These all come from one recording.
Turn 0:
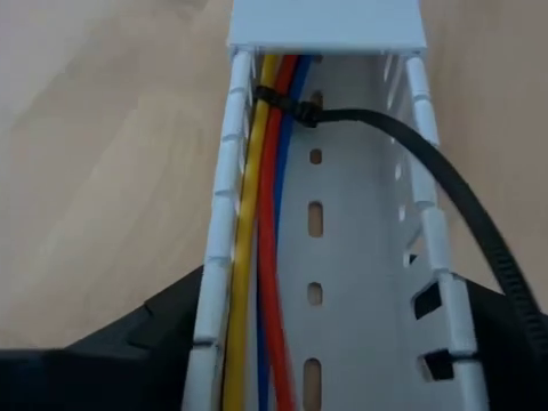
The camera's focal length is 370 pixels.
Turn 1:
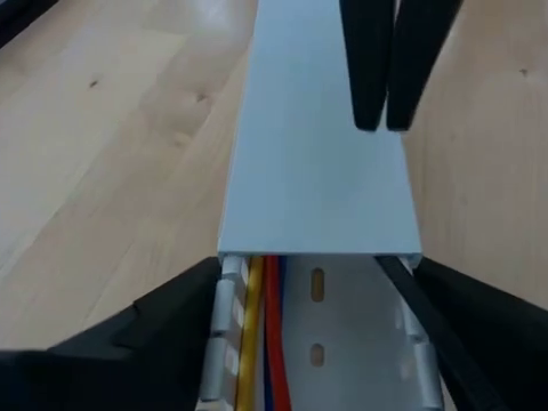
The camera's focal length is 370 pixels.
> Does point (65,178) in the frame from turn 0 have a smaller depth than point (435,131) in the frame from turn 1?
yes
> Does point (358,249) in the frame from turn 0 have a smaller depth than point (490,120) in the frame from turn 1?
yes
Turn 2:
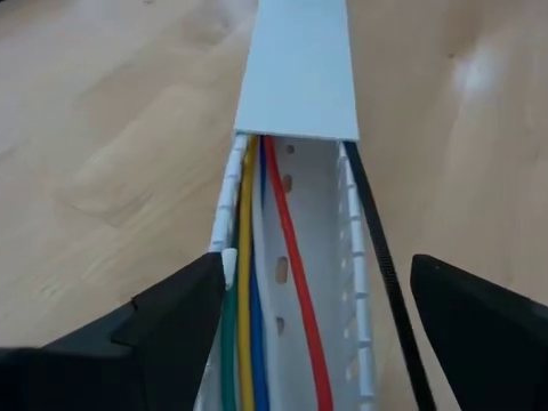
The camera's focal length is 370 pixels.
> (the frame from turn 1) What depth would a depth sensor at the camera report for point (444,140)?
16.7 centimetres
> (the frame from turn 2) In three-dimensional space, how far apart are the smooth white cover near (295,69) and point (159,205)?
8.6 centimetres
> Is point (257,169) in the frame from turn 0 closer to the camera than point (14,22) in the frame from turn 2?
yes
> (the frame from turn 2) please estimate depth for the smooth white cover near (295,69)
16.0 centimetres
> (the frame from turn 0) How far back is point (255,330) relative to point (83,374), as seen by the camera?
6.0 centimetres
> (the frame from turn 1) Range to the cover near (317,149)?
10.7 centimetres
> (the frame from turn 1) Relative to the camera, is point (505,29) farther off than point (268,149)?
yes
